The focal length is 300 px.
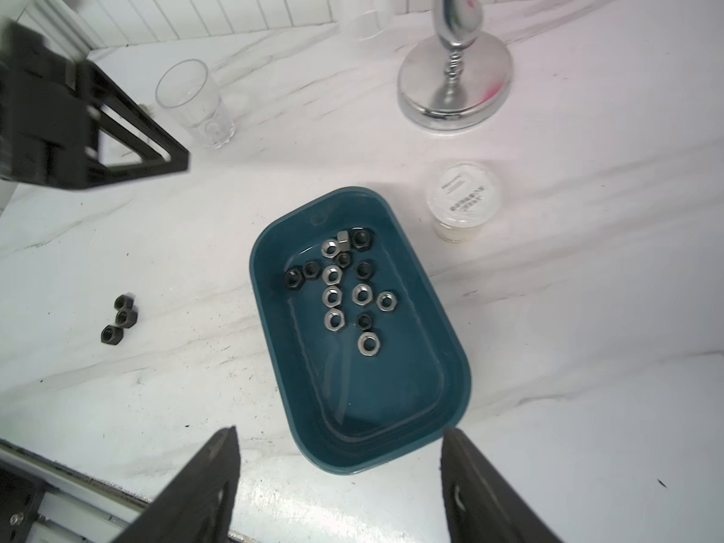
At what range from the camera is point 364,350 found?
32.5 cm

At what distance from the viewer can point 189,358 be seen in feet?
1.200

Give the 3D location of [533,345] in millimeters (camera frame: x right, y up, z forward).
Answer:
(168, -68, 312)

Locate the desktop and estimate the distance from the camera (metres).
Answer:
(150, 235), 0.436 metres

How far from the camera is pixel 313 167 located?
42.6 centimetres

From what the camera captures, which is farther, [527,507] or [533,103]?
[533,103]

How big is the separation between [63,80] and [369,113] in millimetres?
357

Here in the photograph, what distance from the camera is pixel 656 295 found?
1.014 feet

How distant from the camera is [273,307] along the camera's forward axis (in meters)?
0.324

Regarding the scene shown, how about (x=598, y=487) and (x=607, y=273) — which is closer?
(x=598, y=487)

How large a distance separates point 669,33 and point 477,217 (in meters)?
0.354

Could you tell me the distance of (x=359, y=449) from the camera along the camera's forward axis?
0.293 m

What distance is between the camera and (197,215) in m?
0.434

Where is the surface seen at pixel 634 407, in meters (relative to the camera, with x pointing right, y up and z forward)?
(0.238, -0.111, 0.285)

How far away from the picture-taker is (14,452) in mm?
362

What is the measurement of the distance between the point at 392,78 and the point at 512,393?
16.33 inches

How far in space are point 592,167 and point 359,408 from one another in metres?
0.357
